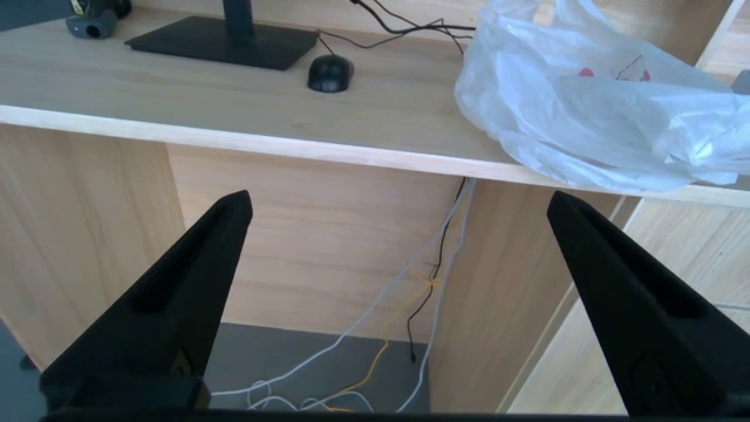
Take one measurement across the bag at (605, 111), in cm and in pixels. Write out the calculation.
Actual span ≈ 24.8 cm
Endpoints: (476, 34), (726, 184)
Span in the image = sqrt((726 - 476)^2 + (184 - 34)^2) = 292 px
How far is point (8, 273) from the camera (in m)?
0.59
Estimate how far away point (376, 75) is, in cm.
51.6
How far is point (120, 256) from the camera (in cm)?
80.6
